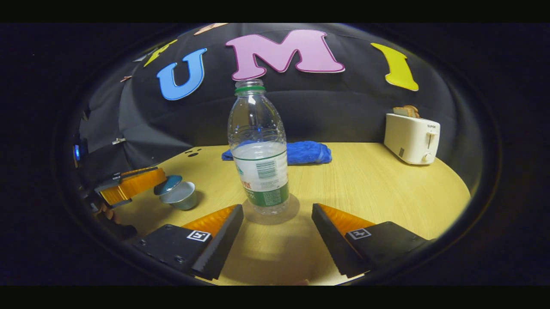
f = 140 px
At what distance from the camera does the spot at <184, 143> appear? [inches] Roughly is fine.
26 in

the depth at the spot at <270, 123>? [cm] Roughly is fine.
15 cm

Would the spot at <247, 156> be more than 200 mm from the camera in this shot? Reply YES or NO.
NO

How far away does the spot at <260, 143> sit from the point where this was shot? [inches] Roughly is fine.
6 in

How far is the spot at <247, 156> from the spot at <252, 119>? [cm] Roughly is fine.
5 cm

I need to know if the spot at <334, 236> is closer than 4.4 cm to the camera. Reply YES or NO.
NO

